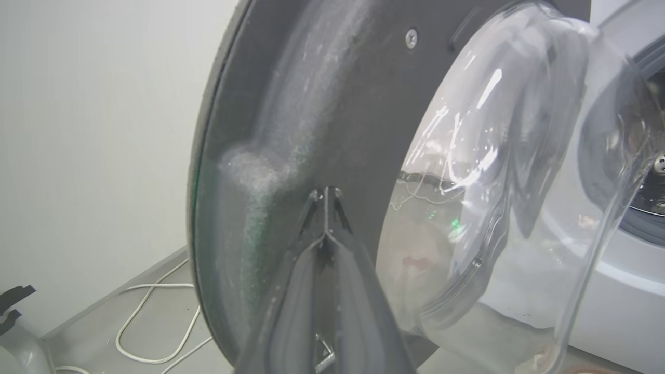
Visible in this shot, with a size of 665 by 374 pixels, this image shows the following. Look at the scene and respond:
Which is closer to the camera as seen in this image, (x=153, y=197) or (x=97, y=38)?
(x=97, y=38)

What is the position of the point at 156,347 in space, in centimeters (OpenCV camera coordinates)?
(-44.0, 42.4, 62.7)

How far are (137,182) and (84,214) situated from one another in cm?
14.4

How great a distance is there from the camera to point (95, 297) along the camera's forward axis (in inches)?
28.49

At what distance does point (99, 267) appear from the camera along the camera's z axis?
0.712 meters

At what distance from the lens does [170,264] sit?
874 millimetres

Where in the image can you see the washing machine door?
(353, 104)

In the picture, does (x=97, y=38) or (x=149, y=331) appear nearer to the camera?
(x=97, y=38)

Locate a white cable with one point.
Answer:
(150, 289)

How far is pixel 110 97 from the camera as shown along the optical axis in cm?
58.7

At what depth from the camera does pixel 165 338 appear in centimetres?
64.5

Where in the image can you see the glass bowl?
(493,182)

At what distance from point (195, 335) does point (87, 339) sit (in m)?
0.319

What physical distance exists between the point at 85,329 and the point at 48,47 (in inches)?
28.92

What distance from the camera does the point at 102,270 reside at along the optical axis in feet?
2.362

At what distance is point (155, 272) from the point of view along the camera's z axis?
2.781ft

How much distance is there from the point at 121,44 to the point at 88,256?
0.566 metres

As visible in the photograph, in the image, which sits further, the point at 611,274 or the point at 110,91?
the point at 110,91

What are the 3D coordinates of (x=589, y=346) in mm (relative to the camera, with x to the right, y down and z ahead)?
(535, 342, 483)

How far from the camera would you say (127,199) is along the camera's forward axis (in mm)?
710
